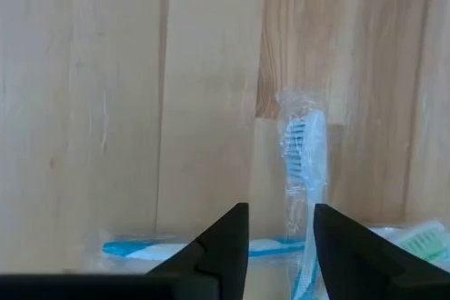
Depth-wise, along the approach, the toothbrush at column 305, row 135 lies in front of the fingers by 4.1 cm.
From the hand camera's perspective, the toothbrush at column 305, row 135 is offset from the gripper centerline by 1.9 cm up.
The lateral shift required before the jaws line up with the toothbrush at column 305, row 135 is 1.4 cm right.
